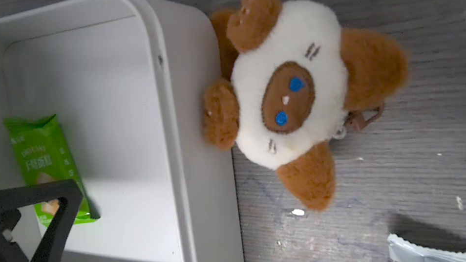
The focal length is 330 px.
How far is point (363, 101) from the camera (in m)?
0.132
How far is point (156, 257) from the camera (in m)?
0.235
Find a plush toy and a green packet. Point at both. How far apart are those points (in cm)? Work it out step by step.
Plush toy: at (306, 70), depth ≈ 13.6 cm
Green packet: at (38, 141), depth ≈ 22.9 cm
Difference across the image ≈ 17.5 cm
Depth difference = 22.9 - 13.6 = 9.3 cm
Total distance = √(difference across the image² + depth difference²) = √(17.5² + 9.3²) = 19.8 cm
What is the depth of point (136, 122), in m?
0.216
